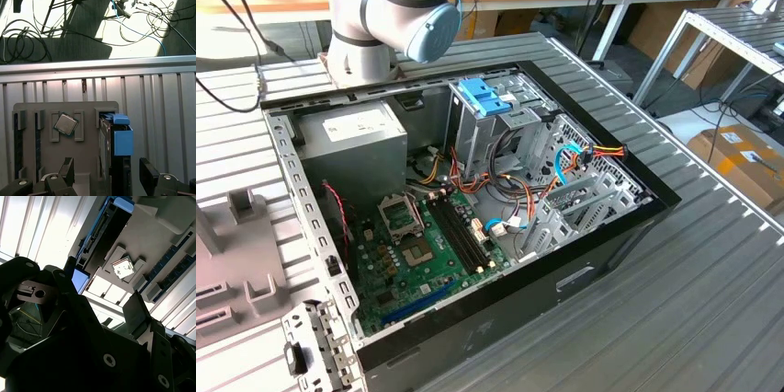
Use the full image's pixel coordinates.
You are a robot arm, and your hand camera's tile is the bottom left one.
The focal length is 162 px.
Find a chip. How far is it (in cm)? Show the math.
Location: (123, 269)
Edges: (114, 272), (132, 263)
Apparent size = √((132 − 114)² + (272 − 263)²) = 20 px
Actual size ≈ 3.7 cm
Distance = focal length × actual size ÷ apparent size = 162 × 3.7 ÷ 20 = 30.0 cm
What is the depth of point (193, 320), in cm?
38.5
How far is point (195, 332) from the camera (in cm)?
40.3
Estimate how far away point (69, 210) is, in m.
0.280
